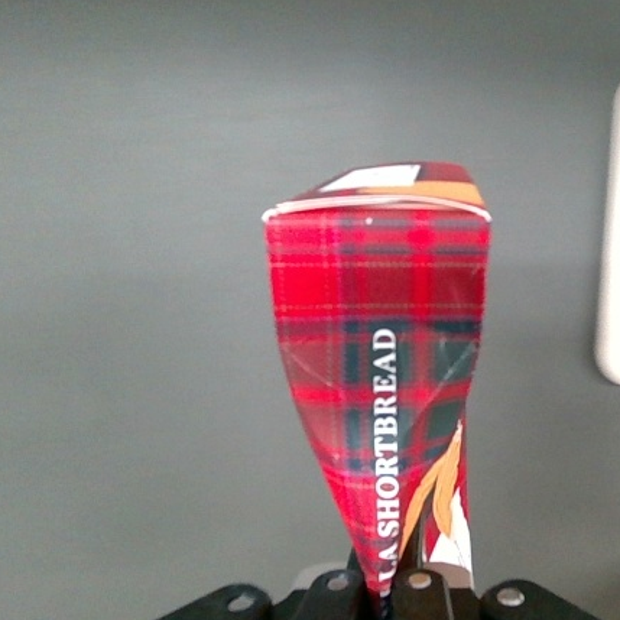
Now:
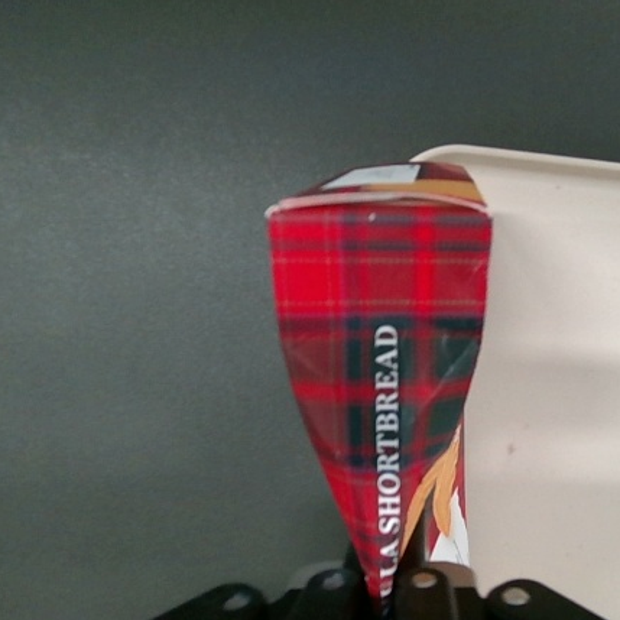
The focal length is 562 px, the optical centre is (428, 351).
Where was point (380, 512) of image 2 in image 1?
moved
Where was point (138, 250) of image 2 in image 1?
[501, 128]
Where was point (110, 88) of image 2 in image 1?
[489, 41]
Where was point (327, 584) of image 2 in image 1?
on the gripper
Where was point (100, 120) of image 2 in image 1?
[483, 59]
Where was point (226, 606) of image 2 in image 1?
on the gripper
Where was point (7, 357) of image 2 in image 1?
hidden
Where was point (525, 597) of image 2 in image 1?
on the gripper
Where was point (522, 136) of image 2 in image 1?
out of view
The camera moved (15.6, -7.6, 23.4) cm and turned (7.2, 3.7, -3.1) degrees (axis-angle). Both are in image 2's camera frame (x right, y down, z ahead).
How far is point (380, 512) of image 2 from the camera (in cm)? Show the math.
In image 1: it moved, so can't triangulate
Depth by eye: about 11.6 cm
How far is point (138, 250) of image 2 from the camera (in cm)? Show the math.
In image 1: (501, 128)
Lens distortion: small
Without the rotation = (501, 128) rotated by (-7.2, -3.7, 3.1) degrees = (472, 210)
Shift in x = 472 - 138 = 334 px
Pixels from centre = 472 - 428 = 44 px
Depth = (focal length * move right - pixels from centre * move ahead) / shift = (562 * 15.6 - 44 * 23.4) / 334 = (8767.2 - 1029.6) / 334 = 7737.6 / 334 = 23.2 cm
